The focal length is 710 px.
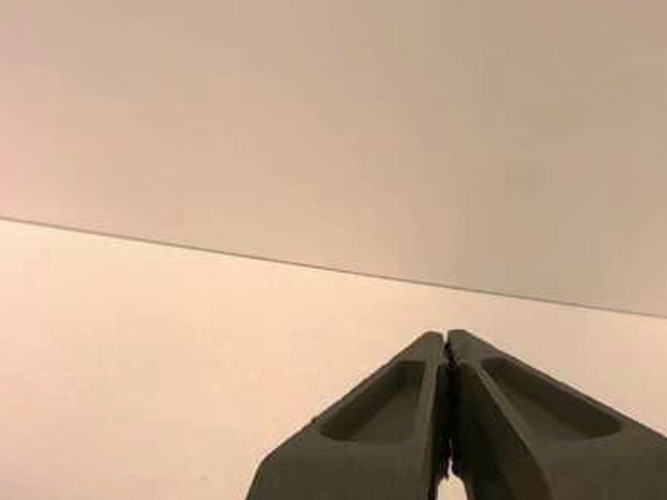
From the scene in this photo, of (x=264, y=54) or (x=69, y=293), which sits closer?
(x=264, y=54)

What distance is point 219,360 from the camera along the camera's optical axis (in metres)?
0.63

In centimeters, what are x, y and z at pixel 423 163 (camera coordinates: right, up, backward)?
(8.2, 7.8, -62.9)

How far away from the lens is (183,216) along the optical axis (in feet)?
2.43

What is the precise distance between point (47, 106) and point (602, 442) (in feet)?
2.32

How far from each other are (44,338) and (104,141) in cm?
19.4

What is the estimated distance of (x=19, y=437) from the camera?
0.57 m

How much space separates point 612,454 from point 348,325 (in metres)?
0.58

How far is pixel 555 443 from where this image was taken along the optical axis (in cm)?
8.5

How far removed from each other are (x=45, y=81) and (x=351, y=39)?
30.1 cm

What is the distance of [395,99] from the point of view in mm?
601

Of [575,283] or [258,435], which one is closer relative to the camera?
[258,435]

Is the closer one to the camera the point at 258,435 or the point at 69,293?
the point at 258,435

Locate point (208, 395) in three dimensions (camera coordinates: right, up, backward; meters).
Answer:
(-0.102, -0.120, -0.602)

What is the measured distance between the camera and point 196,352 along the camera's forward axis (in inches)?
25.23

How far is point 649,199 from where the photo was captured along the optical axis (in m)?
0.59

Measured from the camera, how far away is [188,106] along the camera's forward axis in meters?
0.66

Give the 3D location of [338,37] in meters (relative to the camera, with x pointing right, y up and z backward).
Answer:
(0.005, 0.175, -0.582)

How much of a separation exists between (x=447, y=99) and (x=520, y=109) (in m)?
0.06

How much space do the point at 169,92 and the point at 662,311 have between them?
50.5cm

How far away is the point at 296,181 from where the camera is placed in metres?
0.68
